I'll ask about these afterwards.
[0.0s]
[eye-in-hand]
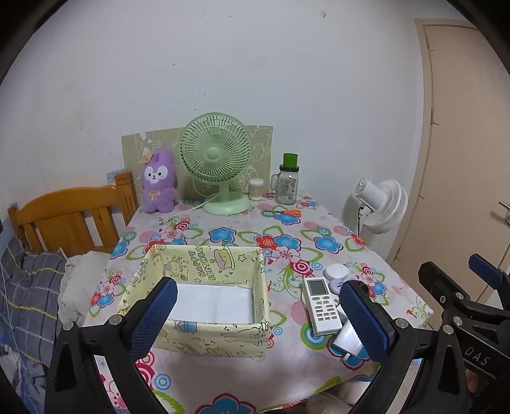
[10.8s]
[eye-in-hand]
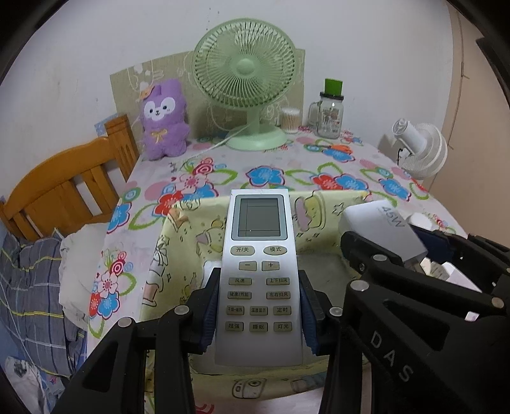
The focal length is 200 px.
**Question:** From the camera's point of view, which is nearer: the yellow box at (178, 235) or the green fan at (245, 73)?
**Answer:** The yellow box.

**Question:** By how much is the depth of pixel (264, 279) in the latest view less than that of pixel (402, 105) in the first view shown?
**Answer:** 66.0cm.

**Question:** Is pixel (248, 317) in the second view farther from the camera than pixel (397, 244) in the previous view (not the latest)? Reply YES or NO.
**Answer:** NO.

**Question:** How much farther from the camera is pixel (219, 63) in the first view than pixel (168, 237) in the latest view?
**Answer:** 38.3cm.

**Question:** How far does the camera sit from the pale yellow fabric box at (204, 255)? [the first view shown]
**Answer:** Around 32.6cm.

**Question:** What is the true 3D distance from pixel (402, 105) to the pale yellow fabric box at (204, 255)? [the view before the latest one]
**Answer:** Around 129.0cm.

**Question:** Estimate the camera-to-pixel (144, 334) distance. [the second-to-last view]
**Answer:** Around 6.6cm.

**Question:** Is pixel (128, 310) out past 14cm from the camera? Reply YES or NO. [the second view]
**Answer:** YES.

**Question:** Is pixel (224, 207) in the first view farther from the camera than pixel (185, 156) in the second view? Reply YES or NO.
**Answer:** YES.

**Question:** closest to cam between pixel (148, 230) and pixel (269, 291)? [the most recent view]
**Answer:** Pixel (269, 291).

